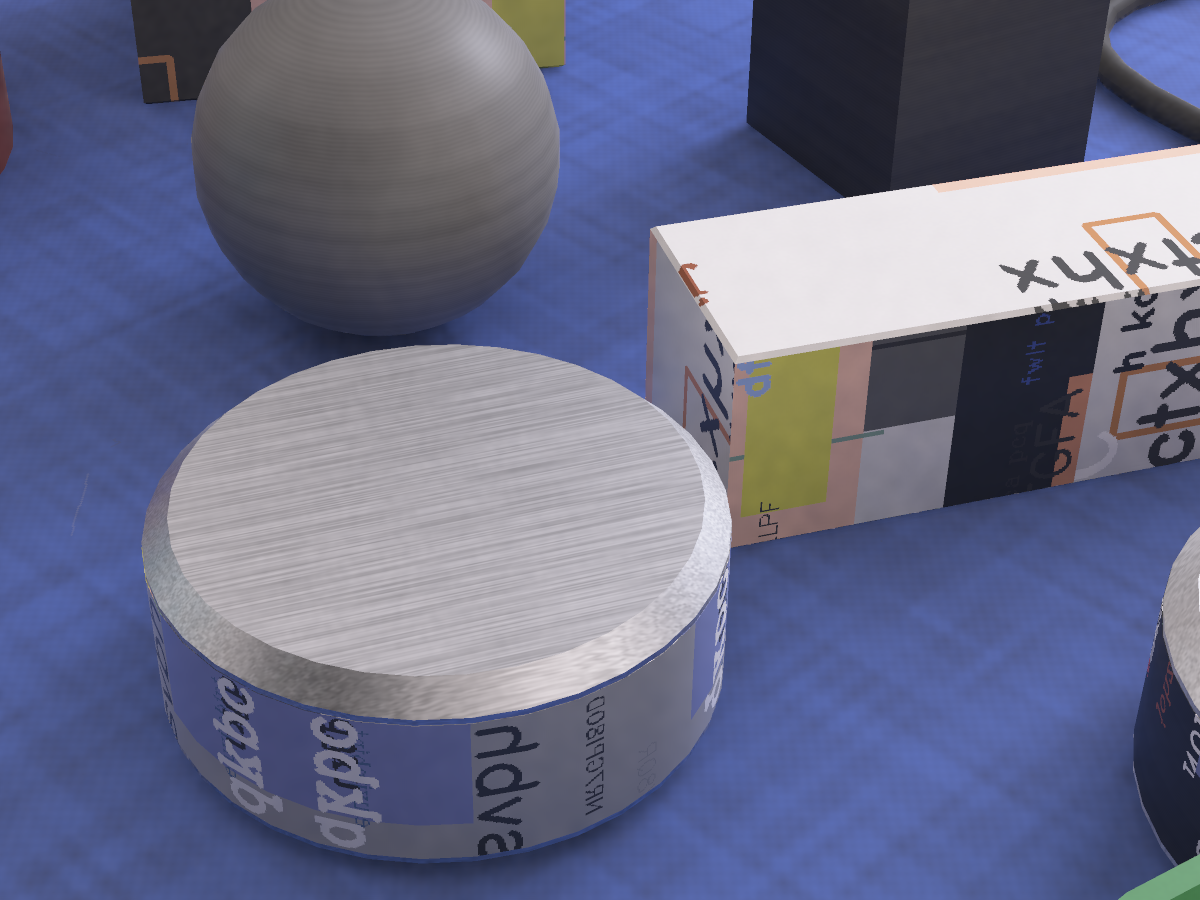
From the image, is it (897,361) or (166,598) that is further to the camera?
(897,361)

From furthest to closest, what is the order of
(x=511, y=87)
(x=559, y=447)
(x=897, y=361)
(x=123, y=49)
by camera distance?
(x=123, y=49)
(x=511, y=87)
(x=897, y=361)
(x=559, y=447)

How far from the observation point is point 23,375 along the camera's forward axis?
396 millimetres

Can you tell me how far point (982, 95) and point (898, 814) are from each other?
17.7 cm

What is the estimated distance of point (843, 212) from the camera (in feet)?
1.214

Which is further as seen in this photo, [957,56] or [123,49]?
[123,49]

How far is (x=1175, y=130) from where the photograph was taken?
473 millimetres

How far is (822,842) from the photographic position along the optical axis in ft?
1.004

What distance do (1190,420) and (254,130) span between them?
167mm

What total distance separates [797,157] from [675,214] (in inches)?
1.35

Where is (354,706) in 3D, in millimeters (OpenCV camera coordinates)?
(-32, 33, 281)

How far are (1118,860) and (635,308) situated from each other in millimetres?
155

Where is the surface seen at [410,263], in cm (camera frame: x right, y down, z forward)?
(-3.3, -3.2, 37.2)

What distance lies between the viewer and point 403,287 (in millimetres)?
376

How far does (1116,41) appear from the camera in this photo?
20.09 inches

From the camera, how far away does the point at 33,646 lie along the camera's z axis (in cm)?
33.7

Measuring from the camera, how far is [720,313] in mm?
345

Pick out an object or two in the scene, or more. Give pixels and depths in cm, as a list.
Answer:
- can (439,602): 29.3 cm
